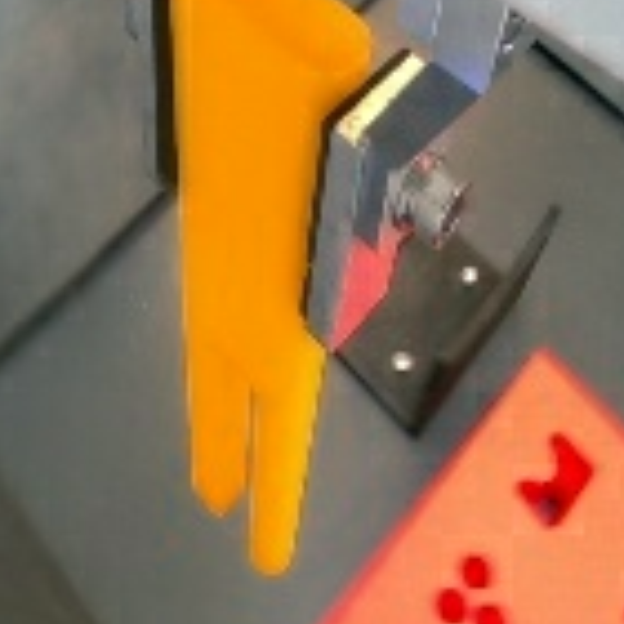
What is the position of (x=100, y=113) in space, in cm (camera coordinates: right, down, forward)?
(-14.9, -10.5, 48.2)

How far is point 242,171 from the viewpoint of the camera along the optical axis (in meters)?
0.13

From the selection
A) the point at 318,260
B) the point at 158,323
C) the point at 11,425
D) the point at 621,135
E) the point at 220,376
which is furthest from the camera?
the point at 621,135

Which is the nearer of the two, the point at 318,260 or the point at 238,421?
the point at 318,260

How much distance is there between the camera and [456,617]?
1.229ft

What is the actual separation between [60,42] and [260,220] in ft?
1.27

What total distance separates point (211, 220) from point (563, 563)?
1.010 ft

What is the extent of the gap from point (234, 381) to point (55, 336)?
32.1cm

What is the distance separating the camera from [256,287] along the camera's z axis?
0.486 ft

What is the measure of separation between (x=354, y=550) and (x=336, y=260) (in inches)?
13.02

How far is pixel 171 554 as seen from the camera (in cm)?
41.2

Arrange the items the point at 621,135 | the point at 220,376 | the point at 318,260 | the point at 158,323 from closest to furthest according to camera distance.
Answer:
the point at 318,260 < the point at 220,376 < the point at 158,323 < the point at 621,135

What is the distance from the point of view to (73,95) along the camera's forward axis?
0.47 meters

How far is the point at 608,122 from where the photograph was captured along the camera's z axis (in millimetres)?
602

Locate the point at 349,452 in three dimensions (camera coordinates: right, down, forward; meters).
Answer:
(0.023, 0.068, 0.455)

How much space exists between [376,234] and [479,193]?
46.1cm

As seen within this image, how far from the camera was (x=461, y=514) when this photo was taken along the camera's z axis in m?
0.39

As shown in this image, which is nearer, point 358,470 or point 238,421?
point 238,421

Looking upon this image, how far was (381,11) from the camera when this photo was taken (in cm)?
63.1

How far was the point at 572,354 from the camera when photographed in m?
0.51

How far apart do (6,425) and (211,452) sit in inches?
11.24

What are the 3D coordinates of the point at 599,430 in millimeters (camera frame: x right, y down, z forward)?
(164, 52, 424)

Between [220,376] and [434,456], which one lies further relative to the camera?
[434,456]
